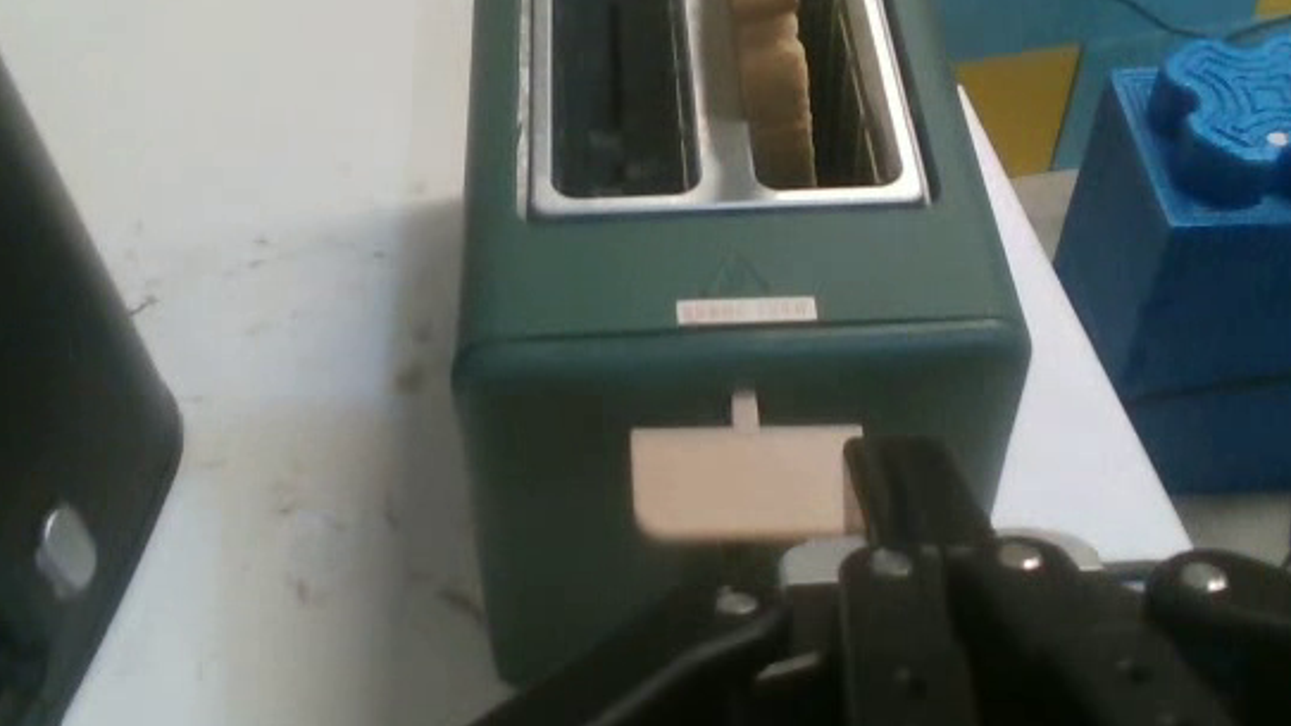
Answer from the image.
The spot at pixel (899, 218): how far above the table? 158 mm
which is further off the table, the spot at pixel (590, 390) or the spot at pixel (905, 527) The spot at pixel (905, 527)
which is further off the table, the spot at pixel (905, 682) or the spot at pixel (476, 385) The spot at pixel (905, 682)
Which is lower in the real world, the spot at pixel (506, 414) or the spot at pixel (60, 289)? The spot at pixel (60, 289)
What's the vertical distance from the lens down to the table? 390 mm
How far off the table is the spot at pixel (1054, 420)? 0 mm
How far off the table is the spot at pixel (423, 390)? 0 mm
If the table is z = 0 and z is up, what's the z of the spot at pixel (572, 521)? 96 mm
